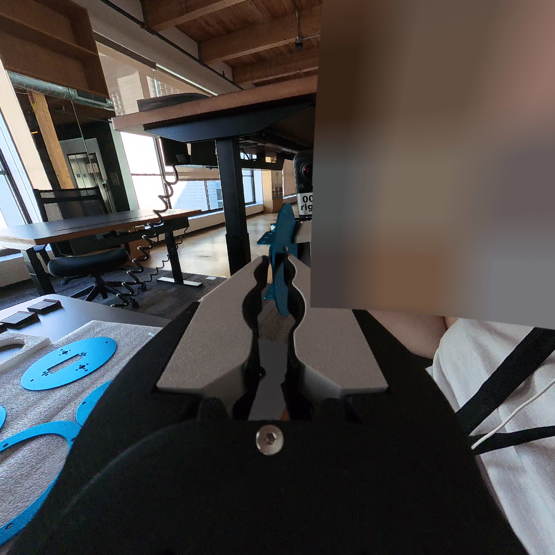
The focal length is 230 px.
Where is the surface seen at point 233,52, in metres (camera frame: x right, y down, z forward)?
(-0.793, -4.071, 4.218)

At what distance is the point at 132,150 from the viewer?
386.4cm

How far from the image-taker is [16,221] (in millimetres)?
2721

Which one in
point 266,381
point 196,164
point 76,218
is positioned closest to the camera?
point 266,381

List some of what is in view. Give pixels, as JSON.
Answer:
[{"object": "blue plate", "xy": [282, 255]}]

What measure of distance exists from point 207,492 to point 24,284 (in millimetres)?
3776

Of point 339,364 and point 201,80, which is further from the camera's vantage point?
point 201,80

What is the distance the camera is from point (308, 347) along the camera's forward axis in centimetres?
7.5

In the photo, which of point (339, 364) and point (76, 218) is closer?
point (339, 364)

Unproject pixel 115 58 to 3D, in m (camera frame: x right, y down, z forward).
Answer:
(-2.246, -3.039, 3.228)

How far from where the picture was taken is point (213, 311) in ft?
0.298

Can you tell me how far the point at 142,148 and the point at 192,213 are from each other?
302.3 centimetres

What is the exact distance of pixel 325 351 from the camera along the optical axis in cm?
7.4

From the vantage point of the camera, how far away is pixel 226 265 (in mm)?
2993

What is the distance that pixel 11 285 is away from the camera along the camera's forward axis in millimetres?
2554

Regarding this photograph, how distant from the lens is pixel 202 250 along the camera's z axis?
371.2 centimetres

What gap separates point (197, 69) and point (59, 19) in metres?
2.396

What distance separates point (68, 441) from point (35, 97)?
3523 mm
